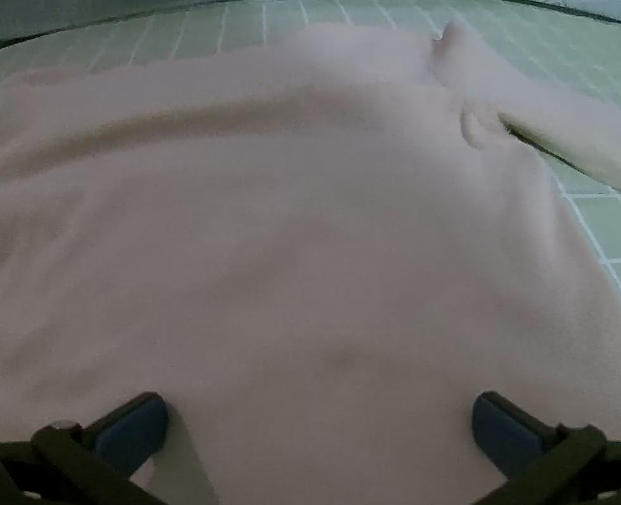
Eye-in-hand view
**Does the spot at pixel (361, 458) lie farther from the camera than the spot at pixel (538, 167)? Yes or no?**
No.

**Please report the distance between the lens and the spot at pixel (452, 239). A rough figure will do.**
0.21m.

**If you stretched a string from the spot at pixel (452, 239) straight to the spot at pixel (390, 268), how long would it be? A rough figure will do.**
0.04m.

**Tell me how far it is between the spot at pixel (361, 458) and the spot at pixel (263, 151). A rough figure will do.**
0.17m.

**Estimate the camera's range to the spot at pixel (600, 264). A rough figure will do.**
0.20m.

